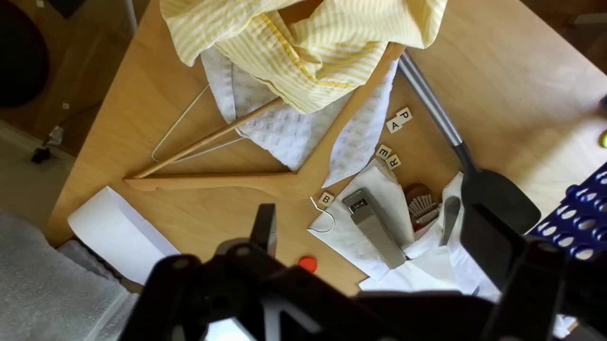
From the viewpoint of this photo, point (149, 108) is forty-eight centimetres away.
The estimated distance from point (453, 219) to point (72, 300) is fifty-seven centimetres.
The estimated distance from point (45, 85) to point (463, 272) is one hundred twenty-nine centimetres.
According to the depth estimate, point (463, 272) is fifty-eight centimetres from the camera.
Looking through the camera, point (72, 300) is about forty-seven centimetres away.
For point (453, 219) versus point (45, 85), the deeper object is point (45, 85).
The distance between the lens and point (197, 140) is forty-nine centimetres.
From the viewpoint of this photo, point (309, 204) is fifty-four centimetres away.
